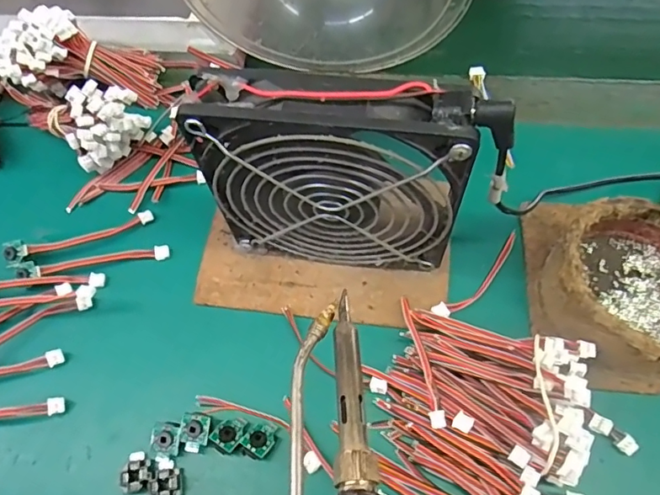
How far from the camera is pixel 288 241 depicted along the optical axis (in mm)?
276

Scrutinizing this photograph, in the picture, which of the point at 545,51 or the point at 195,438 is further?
the point at 545,51

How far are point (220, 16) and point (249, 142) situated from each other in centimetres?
17.4

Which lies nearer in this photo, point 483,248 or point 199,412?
point 199,412

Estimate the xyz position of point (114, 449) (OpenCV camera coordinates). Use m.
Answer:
(-0.111, 0.105, 0.259)

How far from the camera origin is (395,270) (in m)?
0.294

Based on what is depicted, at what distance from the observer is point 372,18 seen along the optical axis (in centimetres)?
34.1

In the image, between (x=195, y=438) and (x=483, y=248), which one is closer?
(x=195, y=438)

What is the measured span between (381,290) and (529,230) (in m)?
0.096

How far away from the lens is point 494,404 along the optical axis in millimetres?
238

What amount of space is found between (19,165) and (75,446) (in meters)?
0.204

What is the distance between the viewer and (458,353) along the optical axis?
0.837 ft

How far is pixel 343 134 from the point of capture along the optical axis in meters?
0.192

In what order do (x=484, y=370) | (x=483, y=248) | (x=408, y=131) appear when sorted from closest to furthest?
(x=408, y=131) < (x=484, y=370) < (x=483, y=248)

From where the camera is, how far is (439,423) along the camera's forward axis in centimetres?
23.7

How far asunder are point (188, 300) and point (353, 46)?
21.2cm

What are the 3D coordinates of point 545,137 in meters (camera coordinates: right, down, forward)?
(0.141, -0.072, 0.330)

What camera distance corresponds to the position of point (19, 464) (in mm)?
258

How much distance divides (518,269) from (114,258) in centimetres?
24.1

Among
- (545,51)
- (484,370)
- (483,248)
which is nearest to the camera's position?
(484,370)

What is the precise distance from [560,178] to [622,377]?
124 millimetres

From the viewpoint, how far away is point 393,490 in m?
0.241

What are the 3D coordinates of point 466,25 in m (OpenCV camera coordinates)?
(0.107, -0.174, 0.393)
